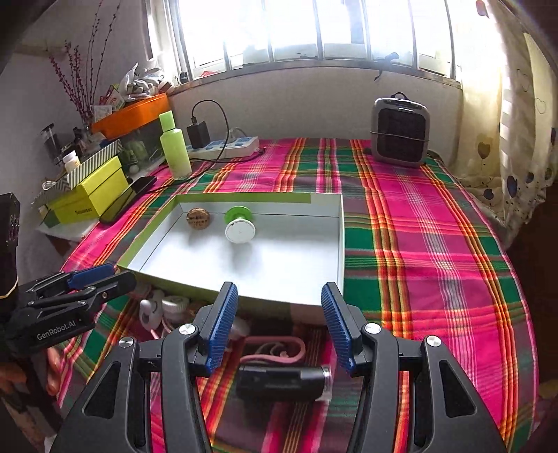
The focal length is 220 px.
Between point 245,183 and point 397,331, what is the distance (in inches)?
12.47

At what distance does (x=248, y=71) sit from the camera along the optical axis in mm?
492

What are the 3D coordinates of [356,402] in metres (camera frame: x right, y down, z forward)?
(0.057, 0.122, 0.113)

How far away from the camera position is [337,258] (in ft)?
0.71

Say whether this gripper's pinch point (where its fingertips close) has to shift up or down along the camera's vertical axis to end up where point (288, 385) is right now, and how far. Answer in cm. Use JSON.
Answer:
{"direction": "down", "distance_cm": 6.3}

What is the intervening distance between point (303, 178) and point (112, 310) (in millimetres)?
342

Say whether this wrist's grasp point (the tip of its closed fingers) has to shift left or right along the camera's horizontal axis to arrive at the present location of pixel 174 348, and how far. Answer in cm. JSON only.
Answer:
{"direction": "left", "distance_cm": 3.9}

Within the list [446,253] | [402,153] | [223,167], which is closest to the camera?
[446,253]

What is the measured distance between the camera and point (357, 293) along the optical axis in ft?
0.60

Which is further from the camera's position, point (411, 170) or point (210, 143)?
point (210, 143)

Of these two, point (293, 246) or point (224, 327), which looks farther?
point (293, 246)

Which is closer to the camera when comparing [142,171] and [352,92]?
[352,92]

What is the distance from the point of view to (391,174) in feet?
1.12

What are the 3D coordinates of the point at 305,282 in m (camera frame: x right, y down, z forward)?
(0.027, 0.046, 0.200)

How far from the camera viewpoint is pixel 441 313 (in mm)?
147

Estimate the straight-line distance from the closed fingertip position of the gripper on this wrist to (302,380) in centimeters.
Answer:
6.3

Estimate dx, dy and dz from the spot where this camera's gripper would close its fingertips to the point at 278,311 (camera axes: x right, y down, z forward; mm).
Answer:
(0, 23, 31)

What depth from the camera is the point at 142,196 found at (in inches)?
15.68

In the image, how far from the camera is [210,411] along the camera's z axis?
4.62 inches

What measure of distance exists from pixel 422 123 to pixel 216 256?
402 millimetres

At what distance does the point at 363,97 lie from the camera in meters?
0.47

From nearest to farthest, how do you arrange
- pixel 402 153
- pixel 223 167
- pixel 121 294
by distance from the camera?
pixel 121 294
pixel 402 153
pixel 223 167

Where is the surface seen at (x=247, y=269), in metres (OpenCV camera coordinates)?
(-0.031, 0.037, 0.221)

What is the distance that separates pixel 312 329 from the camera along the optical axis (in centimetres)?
16.4

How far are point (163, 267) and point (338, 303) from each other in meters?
0.22

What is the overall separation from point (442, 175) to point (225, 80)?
0.63 metres

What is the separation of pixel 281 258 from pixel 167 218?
7.12 inches
